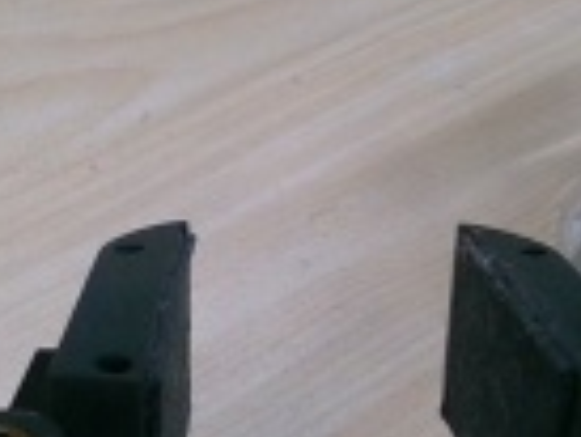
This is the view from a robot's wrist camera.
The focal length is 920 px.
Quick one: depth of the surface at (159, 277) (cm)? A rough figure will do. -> 10
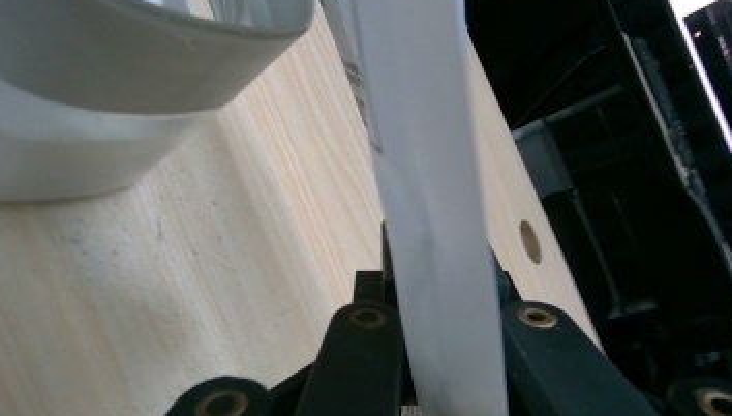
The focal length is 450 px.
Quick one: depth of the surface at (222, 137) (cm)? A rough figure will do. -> 22
